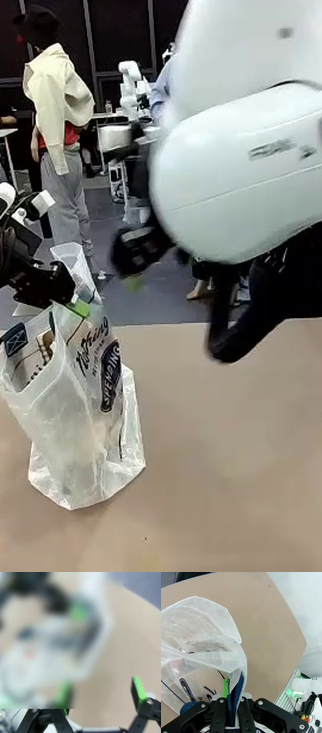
What is the true 3D distance from the navy strap handle at column 235, row 694 to the surface at column 257, row 596? -> roughly 21.0 inches
Is the navy strap handle at column 235, row 694 at a shallower depth than the surface at column 277, row 711? Return a boolean. -> false
Is the gap between the camera and the surface at column 257, row 596 smaller than 13 inches? Return a boolean. -> false
Tell me the distance from the viewpoint to the surface at column 205, row 696. -> roughly 12.6 inches
Is the gap between the camera and the surface at column 218, row 683 smaller than 7 inches? Return a boolean. -> false
Which is at less depth: the surface at column 318, row 637 or the surface at column 256, row 675? -> the surface at column 256, row 675
What depth does the camera see the surface at column 267, row 662 at? -> roughly 19.2 inches
Distance, the surface at column 218, row 683 to the surface at column 256, row 675? -> roughly 6.1 inches
